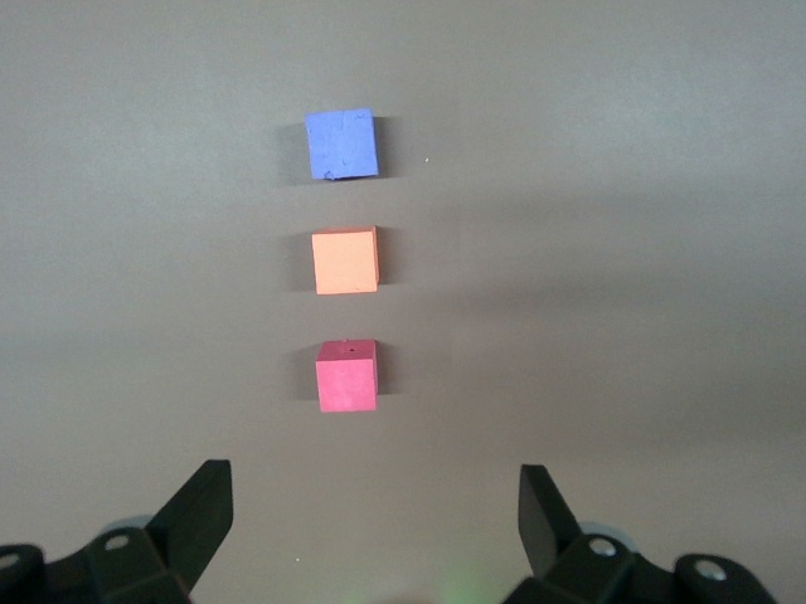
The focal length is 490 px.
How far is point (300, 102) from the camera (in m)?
0.495
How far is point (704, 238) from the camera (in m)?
0.542
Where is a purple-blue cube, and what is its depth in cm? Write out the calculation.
Position in the image: (340, 135)
Edge pixels: (338, 110), (345, 178)
Span in the image = √((345 - 338)² + (178 - 110)²) = 68 px
Real span ≈ 6.0 cm
Depth = focal length × real span / span in the image = 490 × 6.0 / 68 = 43.2 cm
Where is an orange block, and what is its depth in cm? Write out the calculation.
Position in the image: (345, 252)
Edge pixels: (343, 228), (347, 292)
Span in the image = √((347 - 343)² + (292 - 228)²) = 64 px
Real span ≈ 6.3 cm
Depth = focal length × real span / span in the image = 490 × 6.3 / 64 = 48.2 cm
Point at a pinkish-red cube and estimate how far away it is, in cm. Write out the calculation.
Position in the image: (348, 361)
Edge pixels: (345, 340), (348, 410)
Span in the image = √((348 - 345)² + (410 - 340)²) = 70 px
Real span ≈ 8.0 cm
Depth = focal length × real span / span in the image = 490 × 8.0 / 70 = 56.0 cm
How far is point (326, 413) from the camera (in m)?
0.588
